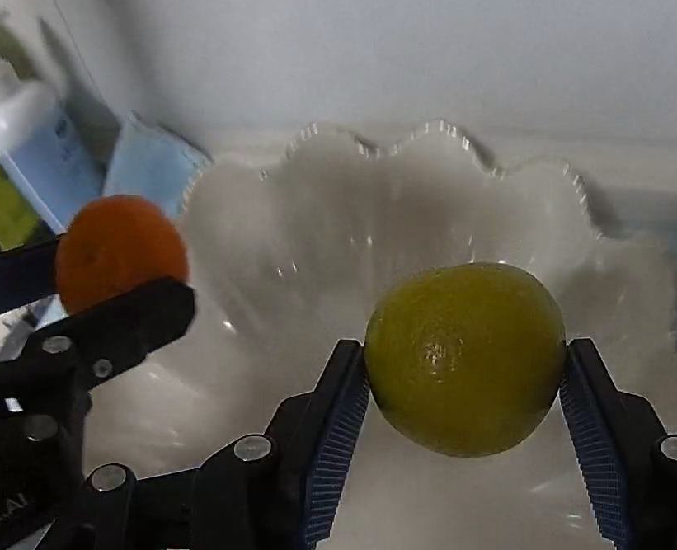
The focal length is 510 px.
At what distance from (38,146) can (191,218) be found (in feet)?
0.438

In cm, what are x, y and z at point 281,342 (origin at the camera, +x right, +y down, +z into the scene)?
(-3.0, 3.5, 26.4)

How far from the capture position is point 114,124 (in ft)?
1.115

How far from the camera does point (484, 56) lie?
20.6 cm

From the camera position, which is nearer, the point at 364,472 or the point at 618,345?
the point at 618,345

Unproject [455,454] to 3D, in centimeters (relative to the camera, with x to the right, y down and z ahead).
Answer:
(2.5, 4.1, 10.9)

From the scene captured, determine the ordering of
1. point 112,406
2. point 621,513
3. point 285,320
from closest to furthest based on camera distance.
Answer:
1. point 621,513
2. point 112,406
3. point 285,320

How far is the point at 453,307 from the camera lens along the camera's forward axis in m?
0.104

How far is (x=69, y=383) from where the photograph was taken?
10.1 centimetres

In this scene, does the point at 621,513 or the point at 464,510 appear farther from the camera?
the point at 464,510

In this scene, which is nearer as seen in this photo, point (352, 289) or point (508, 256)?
point (508, 256)

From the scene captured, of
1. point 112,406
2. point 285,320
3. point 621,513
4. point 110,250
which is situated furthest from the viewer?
point 285,320

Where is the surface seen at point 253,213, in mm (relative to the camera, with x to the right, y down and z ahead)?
(-46, -32, 268)

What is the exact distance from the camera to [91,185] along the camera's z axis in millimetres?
333

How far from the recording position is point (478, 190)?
228mm

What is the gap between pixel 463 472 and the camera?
7.89 inches

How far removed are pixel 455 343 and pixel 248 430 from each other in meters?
0.167

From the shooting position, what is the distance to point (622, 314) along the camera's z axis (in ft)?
0.568

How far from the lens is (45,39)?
0.944ft

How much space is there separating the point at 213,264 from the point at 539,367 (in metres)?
0.205

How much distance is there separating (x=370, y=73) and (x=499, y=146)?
75 millimetres

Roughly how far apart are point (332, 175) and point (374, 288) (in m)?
0.061

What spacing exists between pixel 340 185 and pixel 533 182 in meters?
0.099
